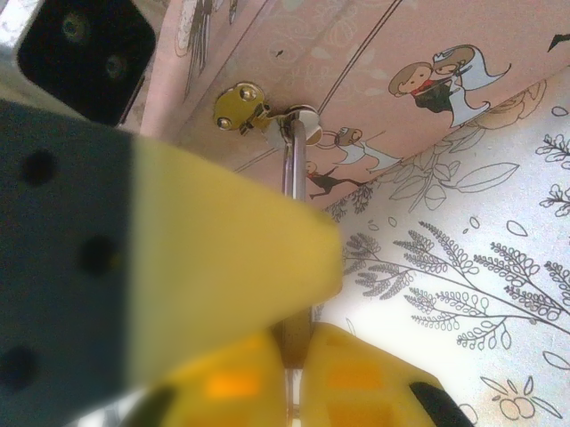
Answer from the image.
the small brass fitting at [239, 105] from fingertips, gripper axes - Left: 2 cm, up: 6 cm, forward: 5 cm.
